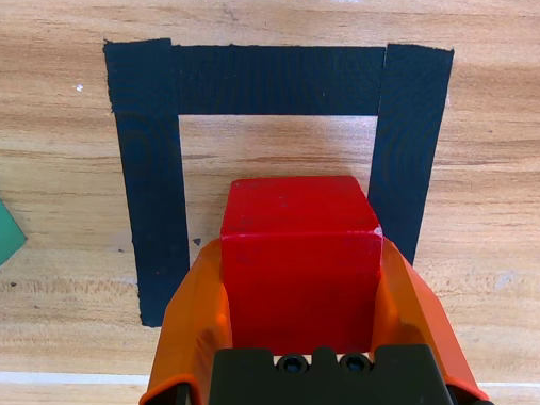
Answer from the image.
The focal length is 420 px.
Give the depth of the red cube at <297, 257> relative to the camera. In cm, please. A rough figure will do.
~11 centimetres
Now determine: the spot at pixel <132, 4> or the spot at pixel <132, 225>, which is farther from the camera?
the spot at pixel <132, 225>
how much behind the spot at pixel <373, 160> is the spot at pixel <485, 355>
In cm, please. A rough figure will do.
~3 centimetres
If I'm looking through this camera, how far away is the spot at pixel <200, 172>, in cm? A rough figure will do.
~14 centimetres
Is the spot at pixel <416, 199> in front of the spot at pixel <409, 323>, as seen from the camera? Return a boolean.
false
